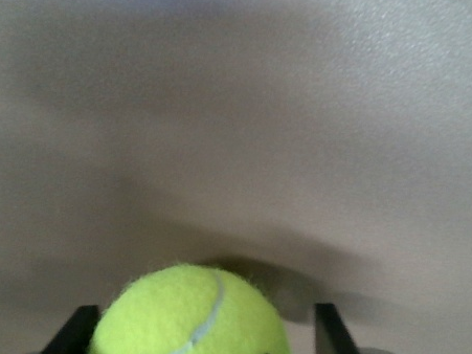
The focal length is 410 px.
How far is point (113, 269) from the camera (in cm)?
16.0
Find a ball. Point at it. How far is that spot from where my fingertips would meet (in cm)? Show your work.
Where the fingertips would meet: pixel (207, 319), depth ≈ 16.4 cm
Ball: pixel (188, 346), depth ≈ 10.1 cm
Forward = object depth − fingertip depth = 10.1 − 16.4 = -6.3 cm
Right of the fingertips ≈ -0.1 cm
Down from the fingertips ≈ -1.6 cm
Straight-line distance = √(forward² + right² + down²) = √((-6.3)² + (-0.1)² + (-1.6)²) = 6.5 cm
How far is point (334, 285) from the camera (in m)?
0.155
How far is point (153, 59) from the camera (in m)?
0.132
